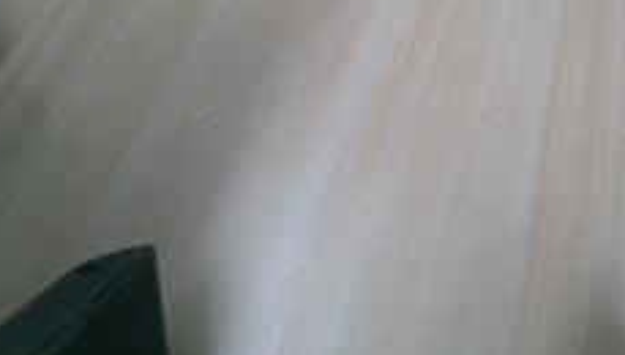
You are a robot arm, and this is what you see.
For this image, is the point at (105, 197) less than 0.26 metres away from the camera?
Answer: Yes.
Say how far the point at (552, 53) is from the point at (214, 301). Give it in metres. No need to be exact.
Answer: 0.09 metres.
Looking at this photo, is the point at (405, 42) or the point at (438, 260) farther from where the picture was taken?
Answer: The point at (405, 42).
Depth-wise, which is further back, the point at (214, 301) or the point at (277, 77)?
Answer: The point at (277, 77).
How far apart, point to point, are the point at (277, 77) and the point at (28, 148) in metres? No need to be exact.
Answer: 0.05 metres.
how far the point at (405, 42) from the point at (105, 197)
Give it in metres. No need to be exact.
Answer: 0.07 metres.
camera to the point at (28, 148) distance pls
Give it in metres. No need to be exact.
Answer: 0.13 metres.
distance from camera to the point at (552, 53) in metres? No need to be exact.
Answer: 0.14 metres.
